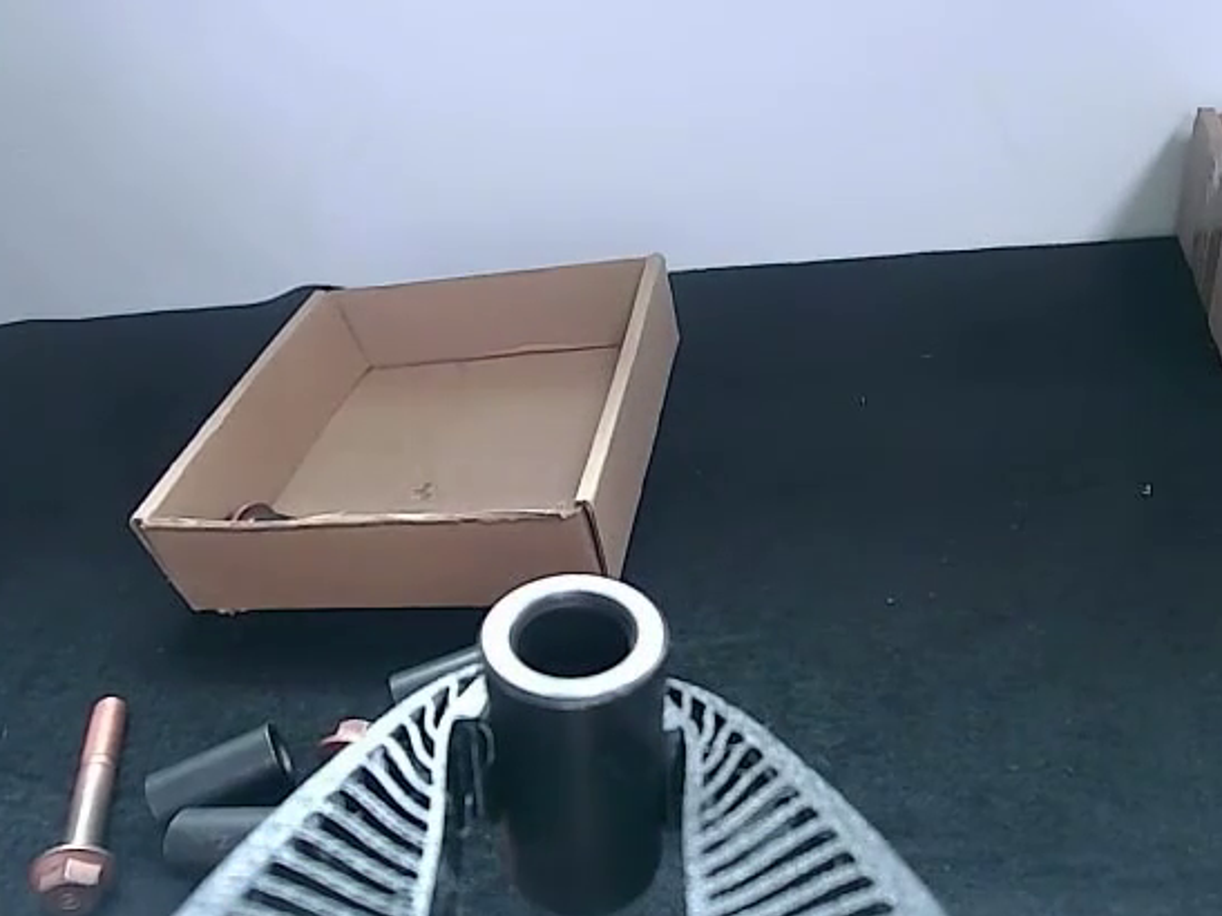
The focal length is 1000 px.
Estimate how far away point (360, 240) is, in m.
0.491
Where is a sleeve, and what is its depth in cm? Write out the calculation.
Pixel: (573, 789)
Edge pixels: (492, 747), (668, 744)
Span in the image = sqrt((668 - 492)**2 + (747 - 744)**2) = 176 px
Real span ~ 2.0 cm
Depth = focal length * real span / span in the image = 1000 * 2.0 / 176 = 11.4 cm
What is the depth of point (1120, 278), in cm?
39.4
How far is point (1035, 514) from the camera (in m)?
0.303
